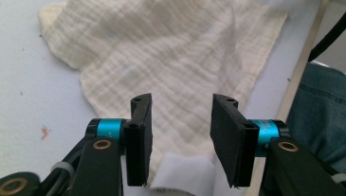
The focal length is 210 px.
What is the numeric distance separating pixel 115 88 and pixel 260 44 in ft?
0.57

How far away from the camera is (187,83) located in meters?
0.18

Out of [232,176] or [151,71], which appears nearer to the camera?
[232,176]

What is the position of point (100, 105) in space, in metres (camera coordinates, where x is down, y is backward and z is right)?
(0.007, -0.178, -0.064)

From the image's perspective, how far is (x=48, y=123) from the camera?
16.4 cm

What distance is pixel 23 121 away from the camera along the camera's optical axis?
164mm

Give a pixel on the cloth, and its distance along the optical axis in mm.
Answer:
(169, 73), 191 mm

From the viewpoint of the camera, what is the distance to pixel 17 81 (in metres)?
0.19

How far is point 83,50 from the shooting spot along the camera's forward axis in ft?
0.66

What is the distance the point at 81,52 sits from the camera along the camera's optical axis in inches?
7.95

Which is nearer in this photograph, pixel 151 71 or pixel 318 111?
pixel 151 71

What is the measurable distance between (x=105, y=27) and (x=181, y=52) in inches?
3.04

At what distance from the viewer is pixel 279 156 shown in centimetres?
6.5

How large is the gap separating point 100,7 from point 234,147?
0.18 meters

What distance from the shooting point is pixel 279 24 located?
269mm

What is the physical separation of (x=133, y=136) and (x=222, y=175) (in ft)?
0.32

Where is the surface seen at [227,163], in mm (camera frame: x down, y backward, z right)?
(26, -84, 22)
